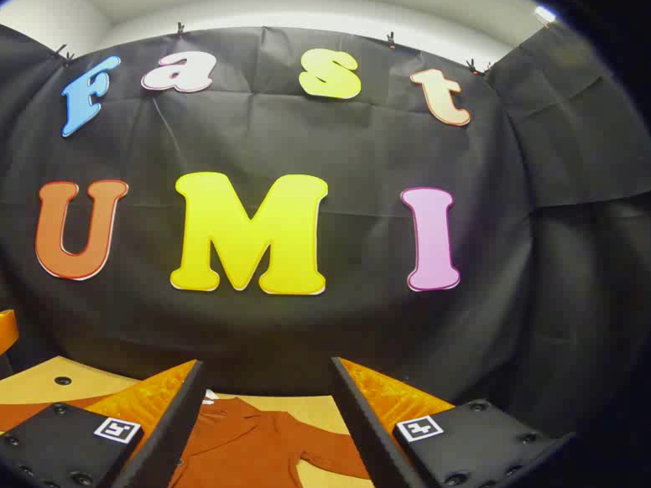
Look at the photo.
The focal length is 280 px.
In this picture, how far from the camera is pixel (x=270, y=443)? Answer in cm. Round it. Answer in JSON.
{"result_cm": 37}
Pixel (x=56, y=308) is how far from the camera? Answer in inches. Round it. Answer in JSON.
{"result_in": 17}
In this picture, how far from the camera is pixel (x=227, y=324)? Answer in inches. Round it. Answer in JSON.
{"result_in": 22}
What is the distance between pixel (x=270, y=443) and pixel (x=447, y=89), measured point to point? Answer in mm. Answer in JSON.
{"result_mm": 1310}
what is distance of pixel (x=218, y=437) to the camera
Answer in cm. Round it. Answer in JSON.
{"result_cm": 37}
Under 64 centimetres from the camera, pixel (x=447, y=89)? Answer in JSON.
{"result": false}
